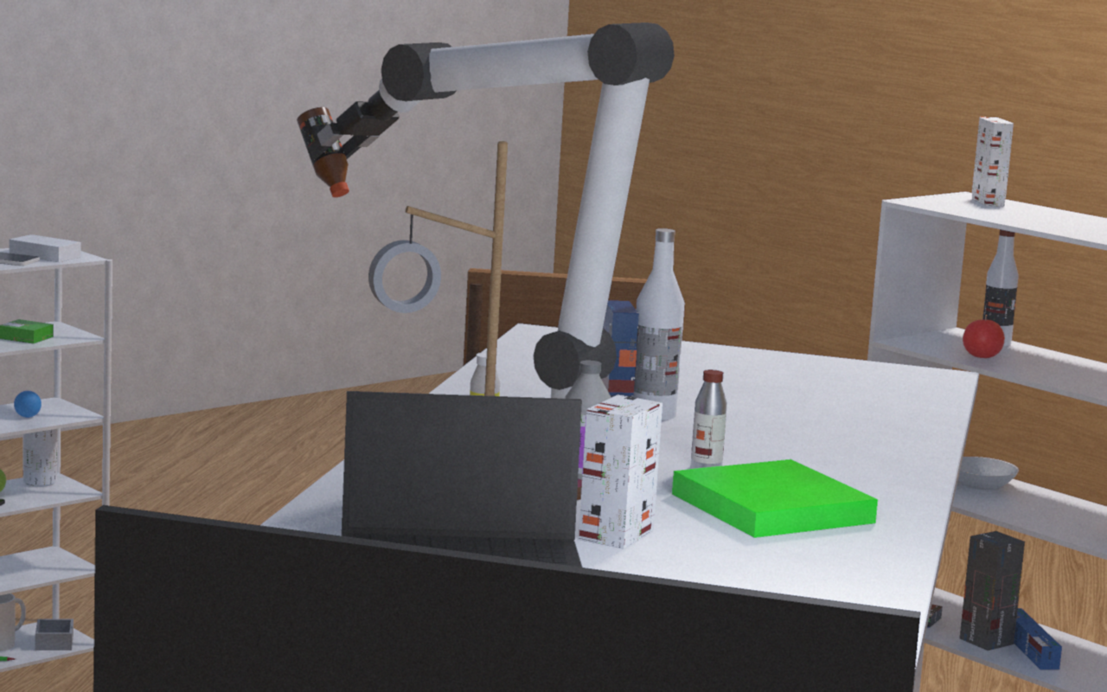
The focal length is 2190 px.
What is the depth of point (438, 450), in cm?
279.7
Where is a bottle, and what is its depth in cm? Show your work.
Location: (709, 422)
Edges: (706, 467), (713, 369)
Apparent size = sqrt((713 - 706)^2 + (467 - 369)^2) = 98 px
Actual size: about 14.5 cm
Depth = focal length * actual size / apparent size = 2190 * 14.5 / 98 = 324.0 cm
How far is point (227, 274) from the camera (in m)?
6.677
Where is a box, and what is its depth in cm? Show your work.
Location: (774, 497)
Edges: (695, 506), (857, 489)
Apparent size = sqrt((857 - 695)^2 + (506 - 489)^2) = 163 px
Actual size: about 22.8 cm
Depth = focal length * actual size / apparent size = 2190 * 22.8 / 163 = 306.3 cm
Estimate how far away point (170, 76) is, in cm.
639.6
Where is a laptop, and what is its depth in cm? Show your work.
Location: (463, 473)
Edges: (343, 474), (577, 482)
Apparent size = sqrt((577 - 343)^2 + (482 - 474)^2) = 234 px
Actual size: about 30.0 cm
Depth = focal length * actual size / apparent size = 2190 * 30.0 / 234 = 280.8 cm
